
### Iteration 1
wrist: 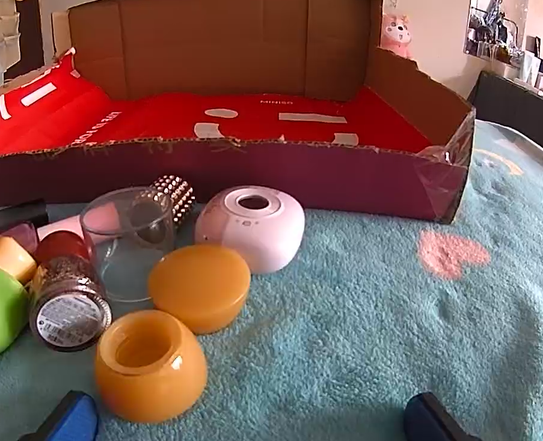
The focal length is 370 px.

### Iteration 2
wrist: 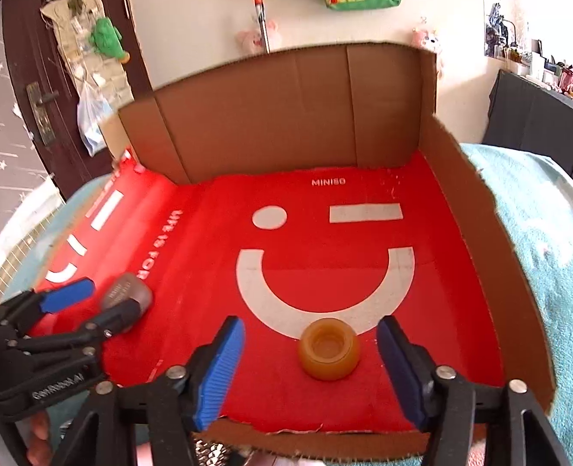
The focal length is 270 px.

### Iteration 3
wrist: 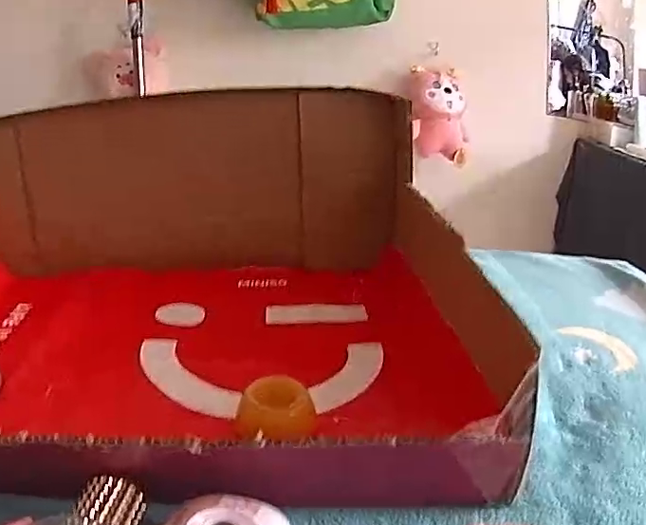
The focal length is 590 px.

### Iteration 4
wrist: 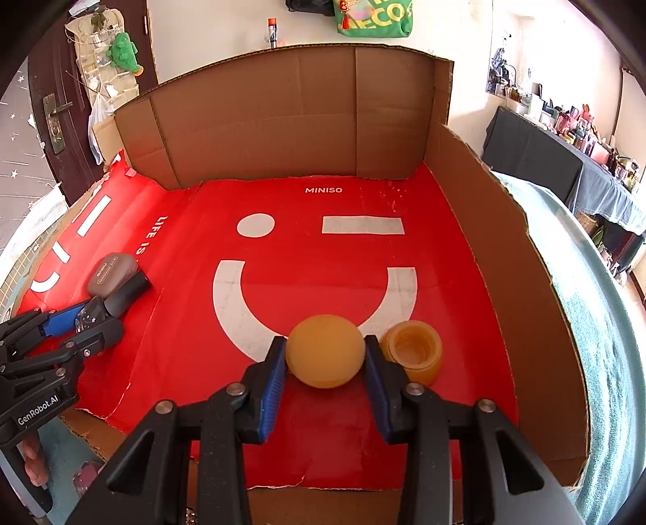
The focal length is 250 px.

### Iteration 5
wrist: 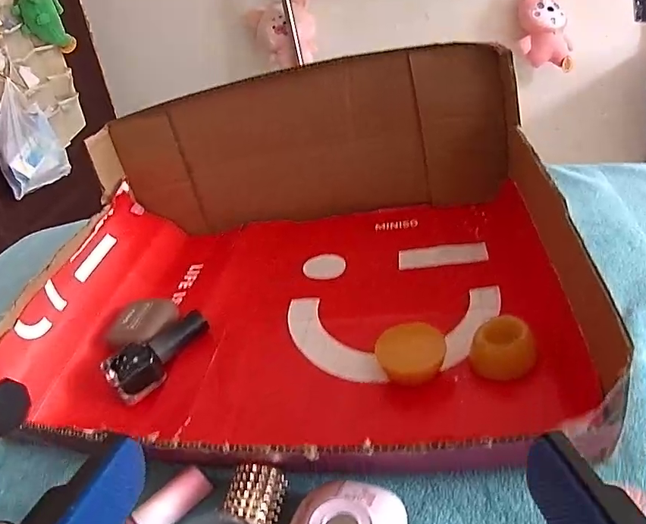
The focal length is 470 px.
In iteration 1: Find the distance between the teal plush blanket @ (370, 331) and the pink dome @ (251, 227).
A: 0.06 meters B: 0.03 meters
A
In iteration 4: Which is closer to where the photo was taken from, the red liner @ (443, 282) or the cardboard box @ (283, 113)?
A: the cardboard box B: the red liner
B
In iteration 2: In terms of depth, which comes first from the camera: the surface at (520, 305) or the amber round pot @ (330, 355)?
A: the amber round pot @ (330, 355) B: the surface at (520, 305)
B
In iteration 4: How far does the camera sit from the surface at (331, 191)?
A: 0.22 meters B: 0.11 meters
A
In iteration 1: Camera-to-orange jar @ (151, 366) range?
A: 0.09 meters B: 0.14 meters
A
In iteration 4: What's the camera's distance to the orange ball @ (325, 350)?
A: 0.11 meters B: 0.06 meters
A
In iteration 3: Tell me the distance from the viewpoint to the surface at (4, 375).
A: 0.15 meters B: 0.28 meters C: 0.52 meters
B
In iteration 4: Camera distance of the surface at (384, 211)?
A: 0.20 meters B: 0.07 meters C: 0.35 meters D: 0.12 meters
A
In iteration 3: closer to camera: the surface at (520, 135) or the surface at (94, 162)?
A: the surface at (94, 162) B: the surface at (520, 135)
A
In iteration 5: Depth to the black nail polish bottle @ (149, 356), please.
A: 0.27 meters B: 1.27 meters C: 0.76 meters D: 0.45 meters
A
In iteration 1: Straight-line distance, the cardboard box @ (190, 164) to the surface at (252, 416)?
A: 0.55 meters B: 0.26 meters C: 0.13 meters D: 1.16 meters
C
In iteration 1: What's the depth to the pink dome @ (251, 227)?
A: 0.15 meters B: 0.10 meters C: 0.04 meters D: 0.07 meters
A
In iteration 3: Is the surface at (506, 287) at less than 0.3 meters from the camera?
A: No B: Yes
A
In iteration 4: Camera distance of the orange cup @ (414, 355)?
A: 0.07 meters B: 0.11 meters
B
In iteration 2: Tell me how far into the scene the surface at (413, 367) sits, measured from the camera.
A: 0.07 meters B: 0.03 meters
A
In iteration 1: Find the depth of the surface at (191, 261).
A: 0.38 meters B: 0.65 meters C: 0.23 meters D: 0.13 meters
D
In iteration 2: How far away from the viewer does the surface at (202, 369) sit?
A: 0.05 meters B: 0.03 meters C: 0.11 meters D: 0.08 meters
D
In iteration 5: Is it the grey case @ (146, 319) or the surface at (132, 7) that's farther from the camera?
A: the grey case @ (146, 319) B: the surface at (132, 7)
B
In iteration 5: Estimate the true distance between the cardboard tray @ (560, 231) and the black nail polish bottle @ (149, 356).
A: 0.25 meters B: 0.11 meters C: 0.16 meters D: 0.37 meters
A
